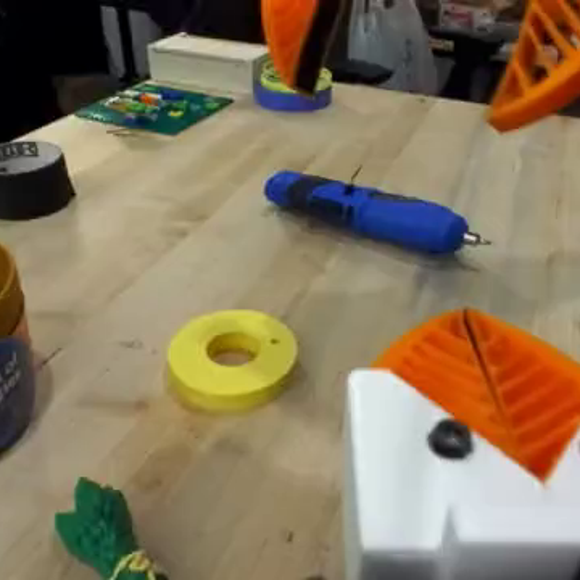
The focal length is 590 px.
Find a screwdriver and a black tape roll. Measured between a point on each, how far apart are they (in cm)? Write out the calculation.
Screwdriver: at (364, 213), depth ≈ 54.5 cm
Black tape roll: at (21, 178), depth ≈ 55.2 cm
Offset across the image ≈ 32.4 cm
Depth offset = 55.2 - 54.5 = 0.7 cm
Straight-line distance = √(offset across the image² + depth offset²) = √(32.4² + 0.7²) = 32.4 cm
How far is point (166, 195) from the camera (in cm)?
62.5
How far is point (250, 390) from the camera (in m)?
0.373
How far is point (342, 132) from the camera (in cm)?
79.5
